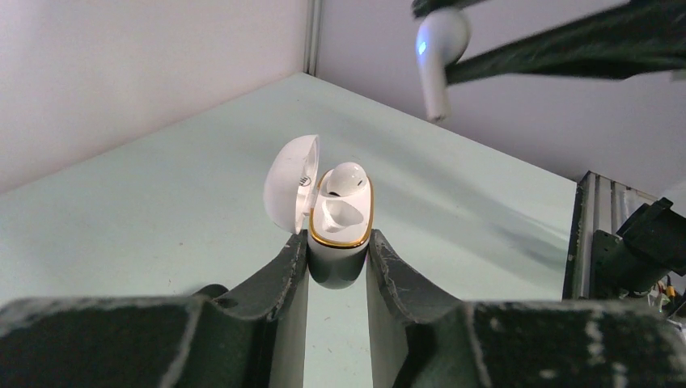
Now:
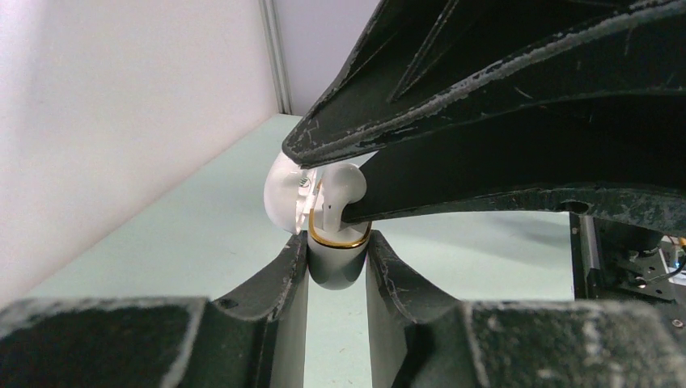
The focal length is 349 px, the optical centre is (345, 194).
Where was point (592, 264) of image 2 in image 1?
[582, 293]
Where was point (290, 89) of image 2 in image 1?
[319, 46]
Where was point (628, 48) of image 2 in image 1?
moved
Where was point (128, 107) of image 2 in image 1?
[155, 24]
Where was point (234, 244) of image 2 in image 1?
[236, 191]
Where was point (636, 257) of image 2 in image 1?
[625, 295]
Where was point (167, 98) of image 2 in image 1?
[197, 25]
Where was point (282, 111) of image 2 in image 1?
[306, 71]
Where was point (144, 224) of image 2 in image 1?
[147, 150]
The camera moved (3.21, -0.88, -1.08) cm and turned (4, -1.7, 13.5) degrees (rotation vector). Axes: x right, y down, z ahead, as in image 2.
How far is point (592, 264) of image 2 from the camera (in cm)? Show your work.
In image 1: (582, 293)
Lens distortion: small
With the camera's turn undone = (582, 293) rotated by (-4, 1.7, -13.5) degrees = (622, 260)
Shift in x = 622 - 592 = 30 px
Pixels from centre = 622 - 345 = 277 px
Depth = (focal length * move right - pixels from centre * move ahead) / shift = (349 * 3.21 - 277 * (-1.08)) / 30 = (1120.29 - (-299.16)) / 30 = 1419.45 / 30 = 47.3 cm
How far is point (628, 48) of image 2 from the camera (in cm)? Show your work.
In image 1: it moved, so can't triangulate
Depth ~ 6.5 cm
